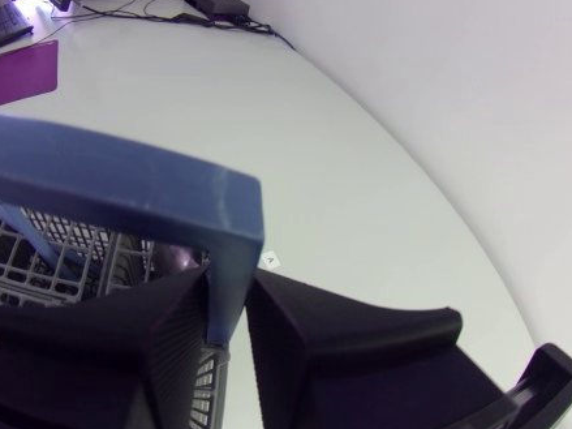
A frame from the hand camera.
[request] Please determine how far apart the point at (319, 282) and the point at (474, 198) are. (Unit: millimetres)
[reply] Somewhere around 357 millimetres.
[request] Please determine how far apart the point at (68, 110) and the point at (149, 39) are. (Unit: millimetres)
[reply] Somewhere around 298 millimetres.
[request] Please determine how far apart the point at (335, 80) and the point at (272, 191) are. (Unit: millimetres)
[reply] Somewhere around 409 millimetres.
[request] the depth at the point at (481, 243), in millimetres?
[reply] The camera is 459 millimetres from the point at (481, 243).
